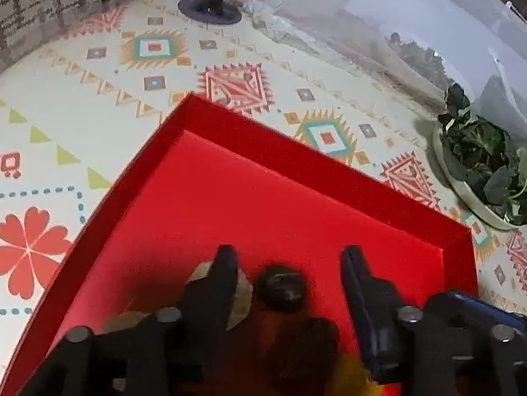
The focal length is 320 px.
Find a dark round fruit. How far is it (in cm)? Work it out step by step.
Position in the image: (281, 286)
Edges: (257, 282), (306, 294)
Size in the image = sqrt((306 - 257)^2 + (294 - 282)^2) = 50 px
Actual size: about 2.6 cm
Depth = focal length * actual size / size in the image = 320 * 2.6 / 50 = 16.6 cm
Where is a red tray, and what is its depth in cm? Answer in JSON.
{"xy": [215, 177], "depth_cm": 19.9}
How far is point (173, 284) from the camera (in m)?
0.15
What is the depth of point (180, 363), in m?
0.06
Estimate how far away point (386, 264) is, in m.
0.21
